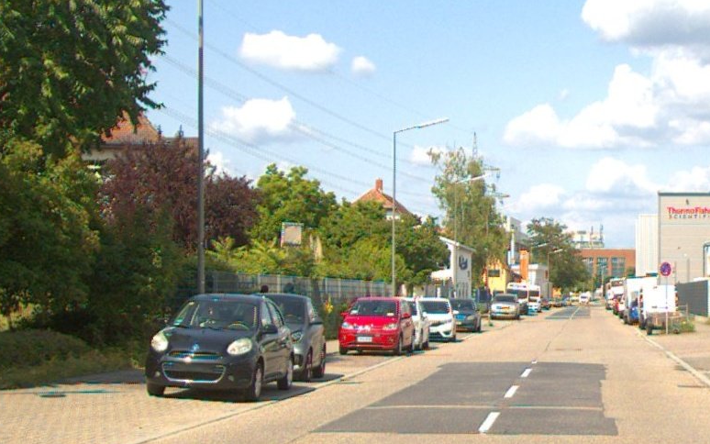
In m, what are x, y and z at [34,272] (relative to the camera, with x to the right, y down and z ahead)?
(-5.78, 0.90, 28.22)

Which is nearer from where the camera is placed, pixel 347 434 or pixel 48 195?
pixel 347 434

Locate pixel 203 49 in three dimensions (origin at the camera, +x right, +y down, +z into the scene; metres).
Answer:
(-3.39, -3.72, 34.68)

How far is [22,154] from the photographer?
28032 millimetres

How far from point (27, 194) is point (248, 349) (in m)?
7.53

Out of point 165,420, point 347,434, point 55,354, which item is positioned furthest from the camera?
point 55,354

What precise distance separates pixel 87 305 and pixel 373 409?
17.2m

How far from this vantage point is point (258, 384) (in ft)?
74.7

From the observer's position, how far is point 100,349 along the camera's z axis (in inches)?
1190

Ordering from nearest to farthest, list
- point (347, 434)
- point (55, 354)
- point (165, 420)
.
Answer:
point (347, 434)
point (165, 420)
point (55, 354)

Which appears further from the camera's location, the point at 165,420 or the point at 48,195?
the point at 48,195

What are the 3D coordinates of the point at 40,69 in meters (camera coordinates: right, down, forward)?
(-5.85, -2.74, 29.35)

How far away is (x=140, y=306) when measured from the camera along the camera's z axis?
110ft

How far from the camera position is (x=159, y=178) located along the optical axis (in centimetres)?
5596

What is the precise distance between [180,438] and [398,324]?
23139mm

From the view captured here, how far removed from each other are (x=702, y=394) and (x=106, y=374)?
1044 centimetres

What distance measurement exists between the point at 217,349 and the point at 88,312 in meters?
12.4

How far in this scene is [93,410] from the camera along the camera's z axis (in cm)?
2014

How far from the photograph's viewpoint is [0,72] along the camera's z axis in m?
29.1

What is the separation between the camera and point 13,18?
2869 centimetres

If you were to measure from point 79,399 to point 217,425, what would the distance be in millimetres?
4257

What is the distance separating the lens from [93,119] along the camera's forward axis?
101 ft

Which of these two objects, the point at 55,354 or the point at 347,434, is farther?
the point at 55,354
